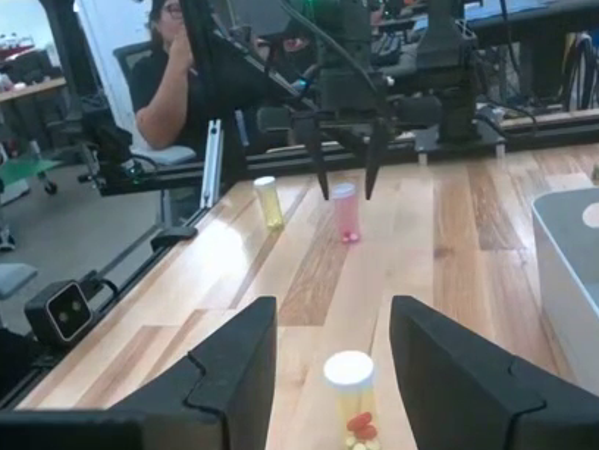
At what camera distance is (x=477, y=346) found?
0.257ft

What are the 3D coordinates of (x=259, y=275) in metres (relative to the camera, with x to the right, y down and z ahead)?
(-0.042, 0.053, 0.497)

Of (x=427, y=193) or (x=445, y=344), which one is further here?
(x=427, y=193)

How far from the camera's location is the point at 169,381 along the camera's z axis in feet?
0.213

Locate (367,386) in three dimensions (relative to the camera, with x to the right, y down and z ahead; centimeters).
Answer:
(3.6, 8.5, 25.2)

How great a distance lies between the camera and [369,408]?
26.3 cm

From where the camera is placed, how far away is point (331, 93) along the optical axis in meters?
0.446

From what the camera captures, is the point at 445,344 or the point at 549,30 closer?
the point at 445,344

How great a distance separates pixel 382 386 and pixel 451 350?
262 millimetres

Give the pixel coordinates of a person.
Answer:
[172, 53]

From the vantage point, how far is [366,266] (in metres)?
0.471

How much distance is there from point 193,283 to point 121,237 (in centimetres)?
264.6

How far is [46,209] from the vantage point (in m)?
3.846

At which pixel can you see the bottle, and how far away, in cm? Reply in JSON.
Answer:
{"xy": [345, 215], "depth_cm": 52.5}

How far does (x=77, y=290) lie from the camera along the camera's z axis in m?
0.445

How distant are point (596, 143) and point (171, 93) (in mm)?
650

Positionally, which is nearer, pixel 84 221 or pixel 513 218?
pixel 513 218

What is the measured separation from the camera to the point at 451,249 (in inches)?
18.46

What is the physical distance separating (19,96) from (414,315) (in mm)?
3998
